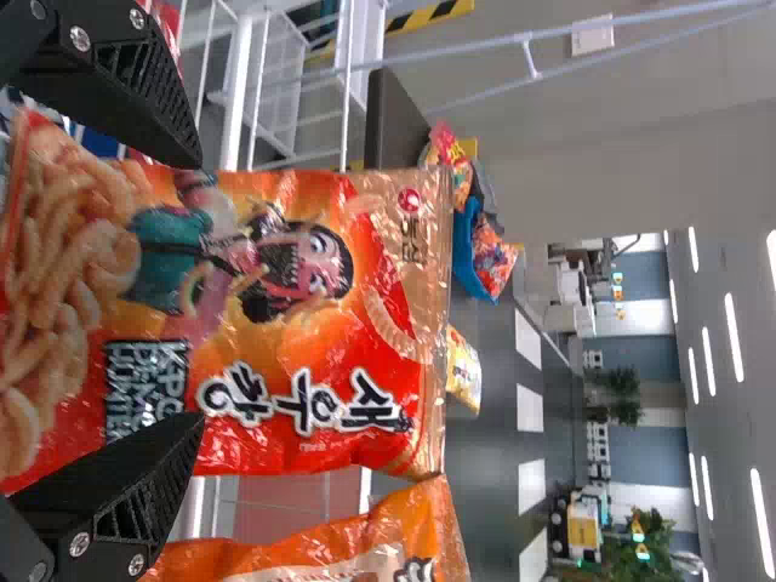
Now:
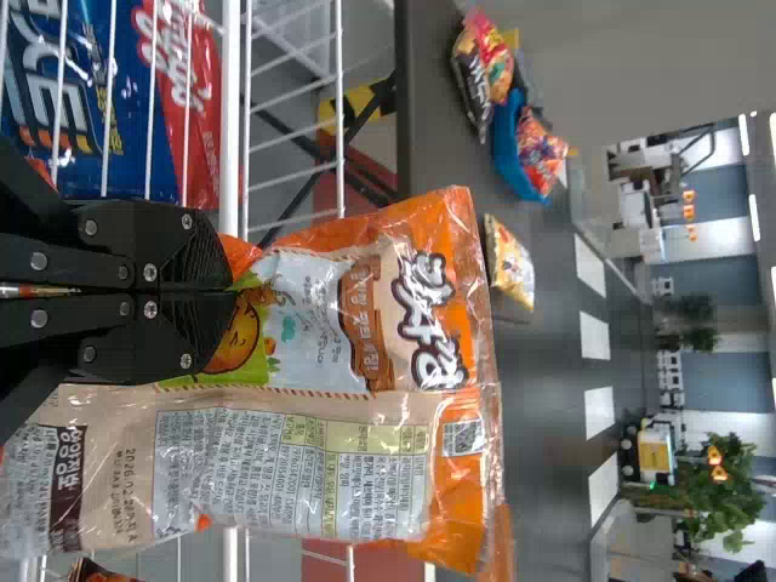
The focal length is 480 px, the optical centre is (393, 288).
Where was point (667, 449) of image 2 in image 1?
[594, 525]
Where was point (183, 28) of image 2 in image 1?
hidden
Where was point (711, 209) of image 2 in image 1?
[637, 290]
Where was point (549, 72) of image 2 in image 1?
[503, 179]
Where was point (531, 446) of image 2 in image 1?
[465, 524]
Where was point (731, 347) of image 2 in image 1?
[654, 421]
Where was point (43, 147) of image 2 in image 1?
hidden
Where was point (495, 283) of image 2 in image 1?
[445, 388]
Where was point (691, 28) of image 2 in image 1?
[628, 159]
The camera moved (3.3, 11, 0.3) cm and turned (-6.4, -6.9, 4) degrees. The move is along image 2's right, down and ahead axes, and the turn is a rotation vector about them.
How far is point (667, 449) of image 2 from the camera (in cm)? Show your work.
Match in image 1: (594, 525)
Lens distortion: small
Corrected for the turn = (594, 525) rotated by (6.4, 6.9, -4) degrees = (669, 457)
Disparity in y = 457 - 449 = 8 px, too small to triangulate
Depth: about 661.8 cm
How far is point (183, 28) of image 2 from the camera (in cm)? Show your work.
Match in image 1: hidden, so can't triangulate
Depth: about 31.6 cm
